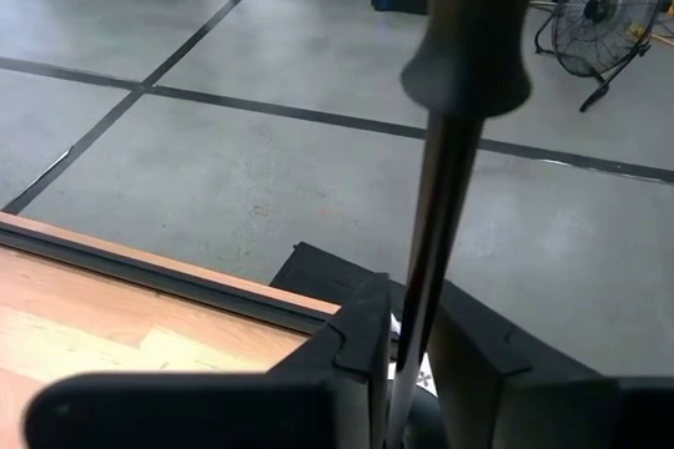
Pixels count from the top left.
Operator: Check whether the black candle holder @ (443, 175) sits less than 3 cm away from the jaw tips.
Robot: no
